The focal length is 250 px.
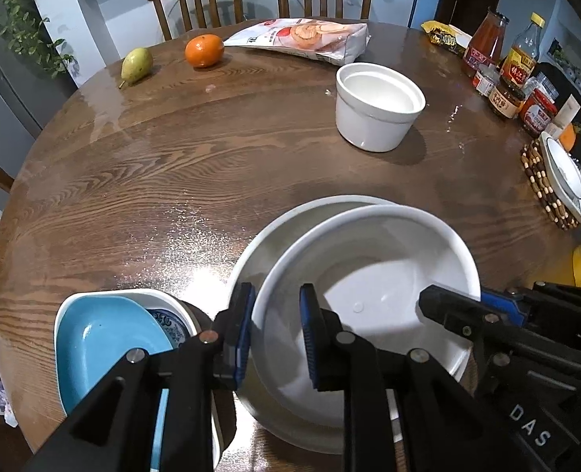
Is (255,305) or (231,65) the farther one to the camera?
(231,65)

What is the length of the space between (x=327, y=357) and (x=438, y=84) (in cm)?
44.2

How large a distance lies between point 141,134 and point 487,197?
421mm

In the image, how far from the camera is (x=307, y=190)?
0.208 metres

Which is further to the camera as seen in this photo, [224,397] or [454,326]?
[224,397]

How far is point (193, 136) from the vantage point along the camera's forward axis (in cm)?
23.6

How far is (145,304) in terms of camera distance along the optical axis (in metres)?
0.149

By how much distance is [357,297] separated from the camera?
0.144m

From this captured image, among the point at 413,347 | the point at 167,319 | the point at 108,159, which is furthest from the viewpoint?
the point at 108,159

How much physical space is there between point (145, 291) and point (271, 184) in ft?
0.443

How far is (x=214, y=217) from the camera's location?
197 millimetres

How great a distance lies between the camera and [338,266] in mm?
143

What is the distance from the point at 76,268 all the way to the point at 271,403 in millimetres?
226

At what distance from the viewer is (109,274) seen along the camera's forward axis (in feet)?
0.573

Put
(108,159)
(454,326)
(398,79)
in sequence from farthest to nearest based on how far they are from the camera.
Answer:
1. (108,159)
2. (398,79)
3. (454,326)

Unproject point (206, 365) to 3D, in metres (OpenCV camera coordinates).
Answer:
(-0.026, 0.041, 0.066)

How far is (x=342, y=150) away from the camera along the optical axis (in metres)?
0.227

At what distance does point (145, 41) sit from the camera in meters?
0.826

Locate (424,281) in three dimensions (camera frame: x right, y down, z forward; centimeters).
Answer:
(8.0, 2.8, 12.9)

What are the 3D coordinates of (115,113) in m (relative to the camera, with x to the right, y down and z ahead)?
(-0.267, -0.187, 0.267)

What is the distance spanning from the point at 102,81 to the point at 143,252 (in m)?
0.460

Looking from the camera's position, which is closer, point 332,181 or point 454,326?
point 454,326

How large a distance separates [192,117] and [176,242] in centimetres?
16.0
